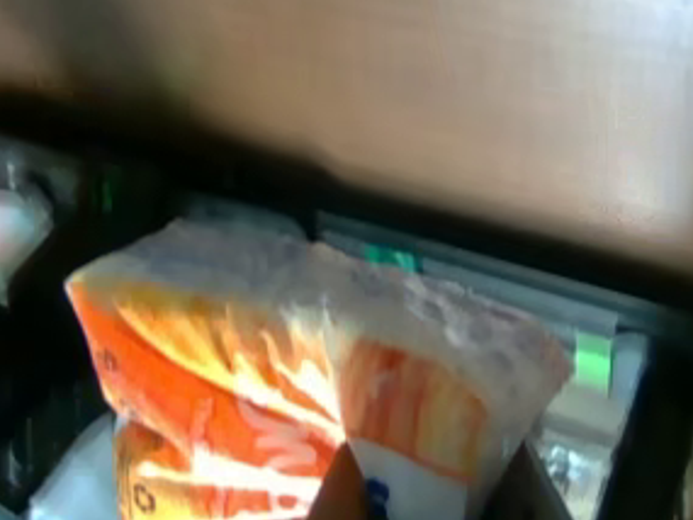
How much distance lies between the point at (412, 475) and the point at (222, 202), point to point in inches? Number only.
11.5

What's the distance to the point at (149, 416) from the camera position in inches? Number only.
4.3

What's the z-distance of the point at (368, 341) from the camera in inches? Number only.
3.3

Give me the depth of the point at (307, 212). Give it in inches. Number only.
13.2

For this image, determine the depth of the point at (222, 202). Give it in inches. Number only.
14.0

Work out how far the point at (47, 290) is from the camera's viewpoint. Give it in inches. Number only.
13.6

